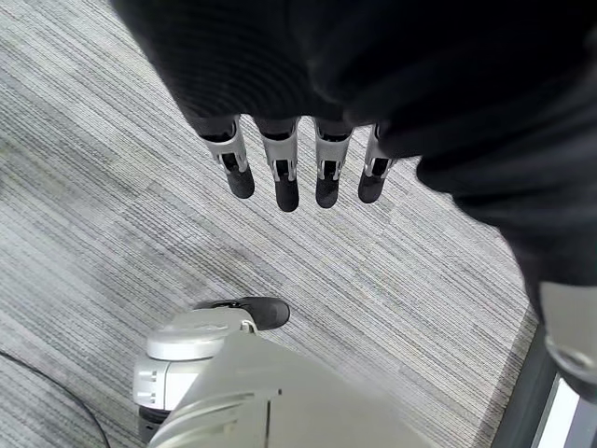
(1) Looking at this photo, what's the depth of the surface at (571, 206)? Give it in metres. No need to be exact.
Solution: Close to 0.07 metres.
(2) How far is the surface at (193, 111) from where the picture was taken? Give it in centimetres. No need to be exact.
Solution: Approximately 9 centimetres.
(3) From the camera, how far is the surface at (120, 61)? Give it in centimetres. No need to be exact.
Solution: Approximately 57 centimetres.
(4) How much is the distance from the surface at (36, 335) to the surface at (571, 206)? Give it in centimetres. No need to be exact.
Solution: Best guess: 65 centimetres.
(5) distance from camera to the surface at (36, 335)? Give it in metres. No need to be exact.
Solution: 0.46 metres, roughly.
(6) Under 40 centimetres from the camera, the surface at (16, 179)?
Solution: Nope
